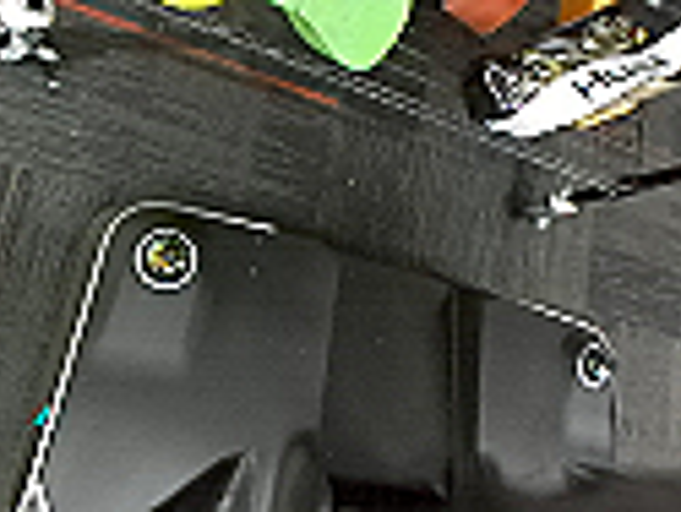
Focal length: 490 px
Measured in 3D, the distance from the printed packet at pixel [596, 78] to pixel [416, 362] is 0.40 meters.
The depth at pixel [215, 187] is 0.73 meters.
When the printed packet at pixel [596, 78] and pixel [286, 422] are compared by camera distance, the farther is the printed packet at pixel [596, 78].
Of the pair pixel [656, 209] and pixel [536, 384], the one farther out is pixel [656, 209].
Between pixel [286, 422] and pixel [215, 187], the distance is 0.41 meters.
In the comparison between pixel [416, 362] and pixel [111, 373], the closer to the camera is pixel [111, 373].
